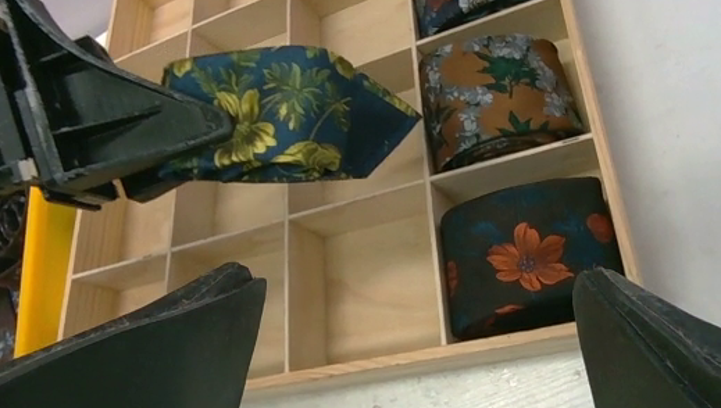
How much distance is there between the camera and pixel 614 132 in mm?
387

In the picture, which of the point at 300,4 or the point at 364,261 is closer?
the point at 364,261

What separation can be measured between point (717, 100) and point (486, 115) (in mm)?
149

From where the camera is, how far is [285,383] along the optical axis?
39.4 cm

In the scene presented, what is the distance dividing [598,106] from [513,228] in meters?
0.101

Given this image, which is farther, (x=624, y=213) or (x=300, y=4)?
(x=300, y=4)

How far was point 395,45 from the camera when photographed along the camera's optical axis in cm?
49.9

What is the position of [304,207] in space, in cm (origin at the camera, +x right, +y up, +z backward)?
(-4.0, -0.3, -45.5)

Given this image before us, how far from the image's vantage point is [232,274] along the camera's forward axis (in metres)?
0.137

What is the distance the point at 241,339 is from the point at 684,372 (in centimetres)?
9.4

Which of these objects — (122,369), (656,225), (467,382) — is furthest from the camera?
(467,382)

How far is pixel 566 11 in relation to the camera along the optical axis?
1.247 ft

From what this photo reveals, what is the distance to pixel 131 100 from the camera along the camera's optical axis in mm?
306

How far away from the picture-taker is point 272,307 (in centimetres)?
47.5

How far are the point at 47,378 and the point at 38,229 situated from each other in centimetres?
53.7

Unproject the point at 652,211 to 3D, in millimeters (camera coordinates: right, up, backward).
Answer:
(182, -5, -357)

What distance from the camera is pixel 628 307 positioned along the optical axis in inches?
4.23

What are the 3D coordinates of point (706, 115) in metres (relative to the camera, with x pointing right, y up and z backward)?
(0.220, 0.056, -0.360)

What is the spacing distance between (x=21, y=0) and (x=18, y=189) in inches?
3.72

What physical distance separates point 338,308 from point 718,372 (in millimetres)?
378

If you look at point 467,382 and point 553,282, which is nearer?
point 553,282

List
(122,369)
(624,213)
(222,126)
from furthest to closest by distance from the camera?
(624,213), (222,126), (122,369)

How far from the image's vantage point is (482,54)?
0.381 m
